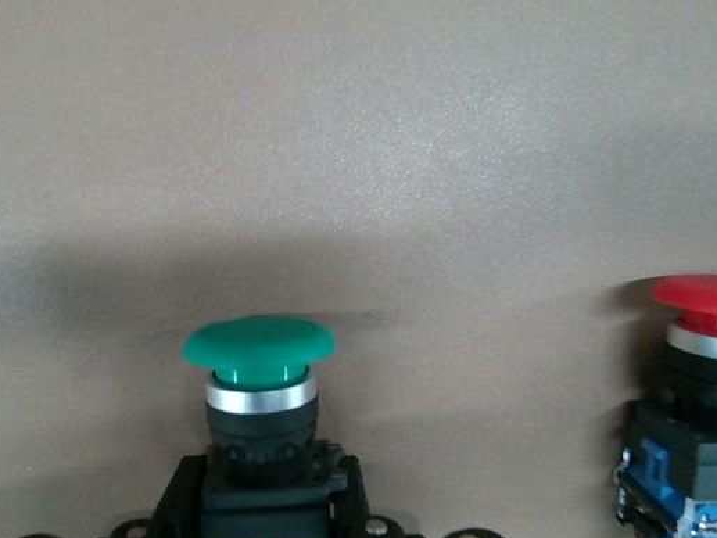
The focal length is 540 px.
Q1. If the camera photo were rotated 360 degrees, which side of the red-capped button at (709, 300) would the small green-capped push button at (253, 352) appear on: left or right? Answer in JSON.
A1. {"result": "left"}

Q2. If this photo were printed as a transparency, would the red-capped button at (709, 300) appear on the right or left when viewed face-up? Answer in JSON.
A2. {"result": "right"}

